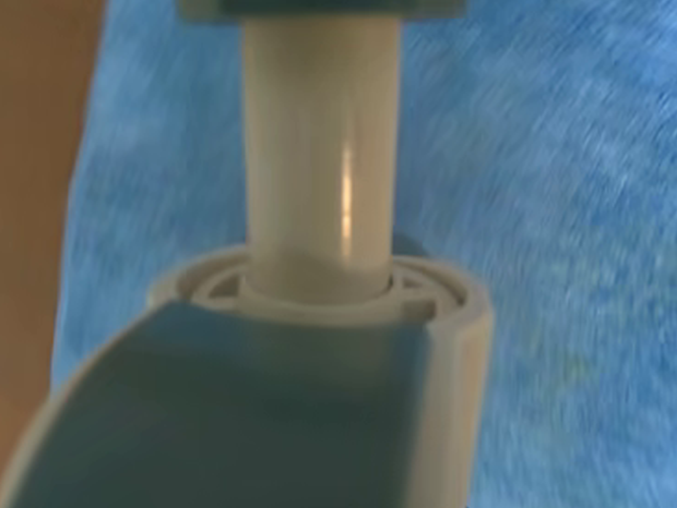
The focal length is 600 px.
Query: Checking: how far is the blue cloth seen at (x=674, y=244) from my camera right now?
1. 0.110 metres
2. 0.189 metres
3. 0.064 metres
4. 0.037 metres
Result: 2
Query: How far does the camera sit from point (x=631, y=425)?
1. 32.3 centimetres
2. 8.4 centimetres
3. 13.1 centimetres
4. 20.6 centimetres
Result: 4
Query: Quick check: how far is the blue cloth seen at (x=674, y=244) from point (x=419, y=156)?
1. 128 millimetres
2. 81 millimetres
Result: 2
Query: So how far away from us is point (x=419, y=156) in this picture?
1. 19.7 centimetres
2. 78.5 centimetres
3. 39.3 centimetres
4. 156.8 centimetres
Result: 1
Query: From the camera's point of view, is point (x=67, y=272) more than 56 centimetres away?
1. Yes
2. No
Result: 2
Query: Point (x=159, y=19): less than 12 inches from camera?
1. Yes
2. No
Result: 1
